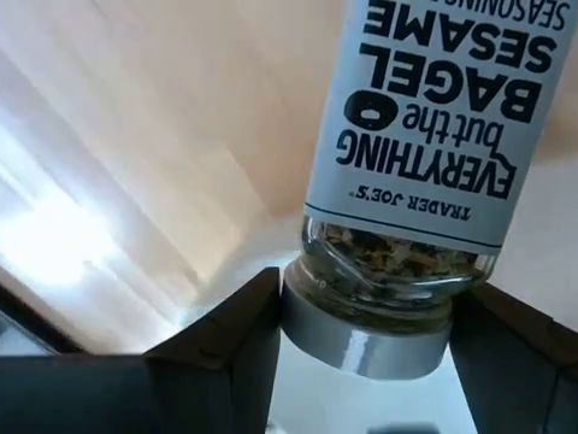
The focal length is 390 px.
Q: So how far away from us is pixel <199, 193> in this picture? Tell me briefly.
A: Approximately 26.4 cm.
Q: camera to pixel <29, 72> distance pls
Tell me briefly.
A: Looks like 23.9 cm.
Q: If I'm looking through this camera, how far away is the silver-grey labelled jar located at <434, 133>? Tell me briefly.
A: Maybe 7.7 cm.
Q: Camera distance of pixel <171, 251>? Answer in a sentence.
A: Its depth is about 30.9 cm.
Q: what depth is pixel <154, 24> at
Tell me briefly.
A: About 20.0 cm.
Q: Which object has the greater depth, pixel <231, 338> or pixel <51, 239>? Tell me briefly.
A: Looks like pixel <51, 239>.
